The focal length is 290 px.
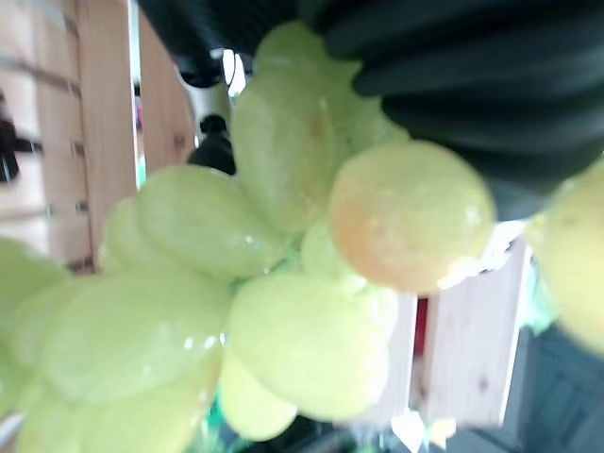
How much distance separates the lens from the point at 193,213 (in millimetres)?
66

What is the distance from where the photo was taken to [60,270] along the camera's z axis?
0.249ft

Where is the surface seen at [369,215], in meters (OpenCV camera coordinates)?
(0.011, -0.005, 0.054)

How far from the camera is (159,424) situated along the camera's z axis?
61 millimetres

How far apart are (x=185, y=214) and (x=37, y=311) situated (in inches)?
1.44

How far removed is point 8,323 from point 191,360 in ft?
0.127

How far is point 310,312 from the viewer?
0.206 feet

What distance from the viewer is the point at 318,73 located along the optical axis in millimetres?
64

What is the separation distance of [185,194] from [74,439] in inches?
2.11

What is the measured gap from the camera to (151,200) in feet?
0.220

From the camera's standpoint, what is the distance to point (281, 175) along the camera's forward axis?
6.5 centimetres

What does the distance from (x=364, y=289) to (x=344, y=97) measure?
4.3 cm

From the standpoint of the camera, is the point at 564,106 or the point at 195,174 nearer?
the point at 564,106

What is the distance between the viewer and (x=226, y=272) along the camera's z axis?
69mm

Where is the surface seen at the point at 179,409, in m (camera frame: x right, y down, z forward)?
(-0.028, 0.036, 0.064)

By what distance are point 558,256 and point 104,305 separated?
0.310ft

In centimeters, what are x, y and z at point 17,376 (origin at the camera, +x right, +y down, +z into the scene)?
(-6.0, 2.7, 6.0)

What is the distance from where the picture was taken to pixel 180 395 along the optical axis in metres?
0.064
